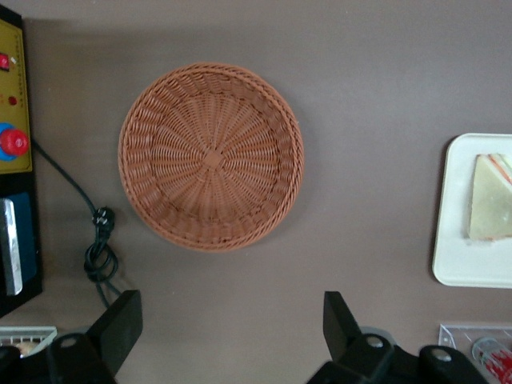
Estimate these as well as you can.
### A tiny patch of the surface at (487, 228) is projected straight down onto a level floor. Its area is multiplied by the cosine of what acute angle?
Roughly 1 deg

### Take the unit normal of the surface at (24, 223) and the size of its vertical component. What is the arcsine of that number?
Roughly 13 deg

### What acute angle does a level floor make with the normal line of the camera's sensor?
Roughly 82 deg

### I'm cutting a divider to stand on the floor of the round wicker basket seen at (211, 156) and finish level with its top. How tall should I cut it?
Roughly 44 mm

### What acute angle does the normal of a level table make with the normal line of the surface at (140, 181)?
Roughly 57 deg

